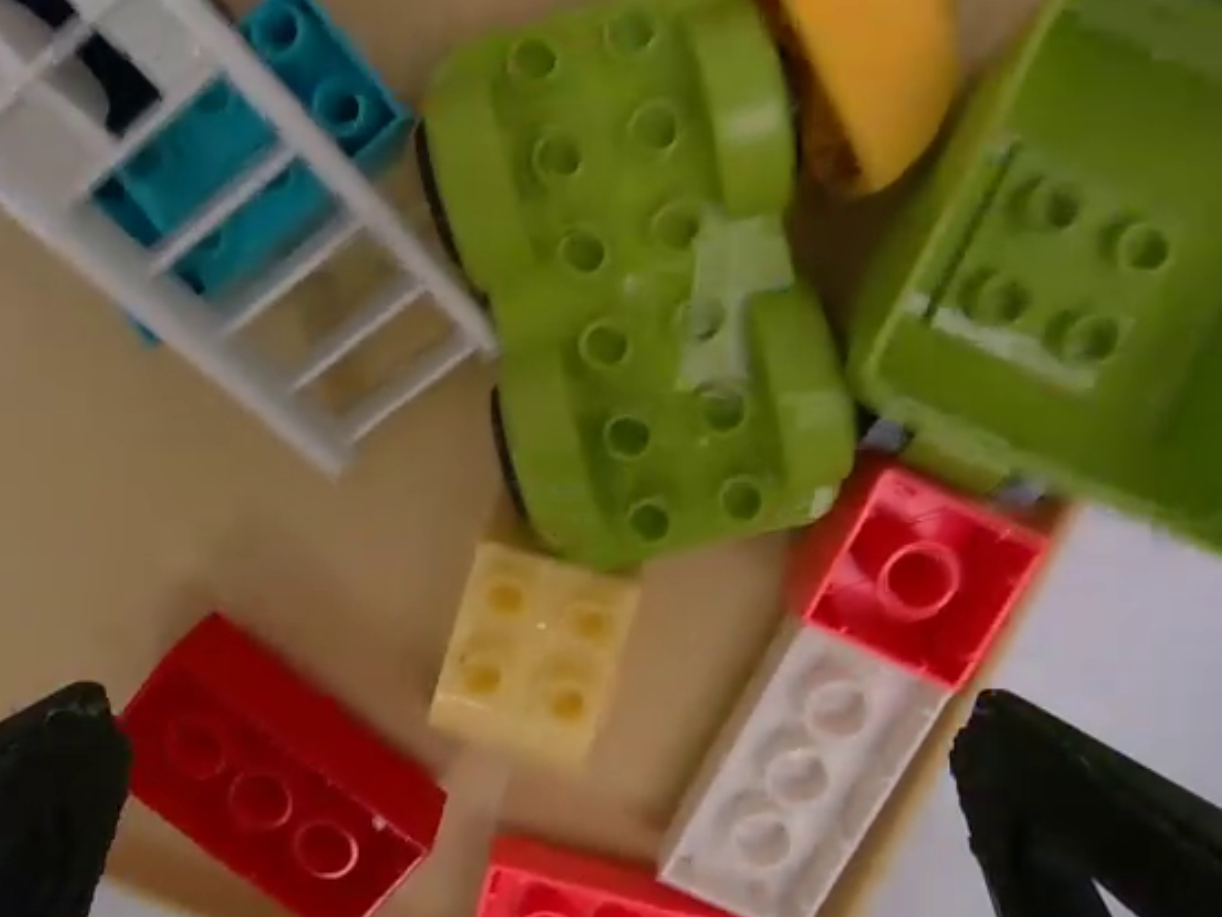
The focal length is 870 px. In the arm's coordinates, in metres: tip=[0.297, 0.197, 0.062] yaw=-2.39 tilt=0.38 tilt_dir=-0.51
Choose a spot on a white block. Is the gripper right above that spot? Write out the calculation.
White block: pixel (773, 780)
Going straight down, the gripper lands at: (580, 569)
Gap right in the picture ≈ 0.038 m
Gap up in the picture ≈ -0.045 m
Picture right, in the arm's axes = (cos(yaw), sin(yaw)) = (cos(-2.39), sin(-2.39)) = (-0.731, -0.683)
Picture up, in the arm's axes = (-sin(yaw), cos(yaw)) = (0.683, -0.731)
Move = gap right × picture right + gap up × picture up = 0.038 × (-0.731, -0.683) + (-0.045) × (0.683, -0.731) = (-0.059, 0.007) m
Goal = tip + move = (0.297, 0.197) + (-0.059, 0.007) = (0.238, 0.204) m
Distance to move = √((-0.059)² + 0.007²) = 0.059 m
Lined up (within 0.02 m)? 0.059 ≥ 0.02, so no
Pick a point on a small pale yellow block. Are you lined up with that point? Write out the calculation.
Small pale yellow block: pixel (536, 650)
Going straight down, the gripper lands at: (580, 569)
Gap right in the picture ≈ -0.009 m
Gap up in the picture ≈ -0.017 m
Picture right, in the arm's axes = (cos(yaw), sin(yaw)) = (cos(-2.39), sin(-2.39)) = (-0.731, -0.683)
Picture up, in the arm's axes = (-sin(yaw), cos(yaw)) = (0.683, -0.731)
Move = gap right × picture right + gap up × picture up = -0.009 × (-0.731, -0.683) + (-0.017) × (0.683, -0.731) = (-0.005, 0.019) m
Goal = tip + move = (0.297, 0.197) + (-0.005, 0.019) = (0.292, 0.216) m
Distance to move = √((-0.005)² + 0.019²) = 0.01965 m
Lined up (within 0.02 m)? 0.01965 < 0.02, so yes
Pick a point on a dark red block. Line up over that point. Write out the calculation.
Dark red block: pixel (282, 780)
Going straight down, the gripper lands at: (580, 569)
Gap right in the picture ≈ -0.059 m
Gap up in the picture ≈ -0.043 m
Picture right, in the arm's axes = (cos(yaw), sin(yaw)) = (cos(-2.39), sin(-2.39)) = (-0.731, -0.683)
Picture up, in the arm's axes = (-sin(yaw), cos(yaw)) = (0.683, -0.731)
Move = gap right × picture right + gap up × picture up = -0.059 × (-0.731, -0.683) + (-0.043) × (0.683, -0.731) = (0.014, 0.072) m
Goal = tip + move = (0.297, 0.197) + (0.014, 0.072) = (0.311, 0.269) m
Distance to move = √(0.014² + 0.072²) = 0.073 m
Lined up before moving (within 0.02 m)? 0.073 ≥ 0.02, so no
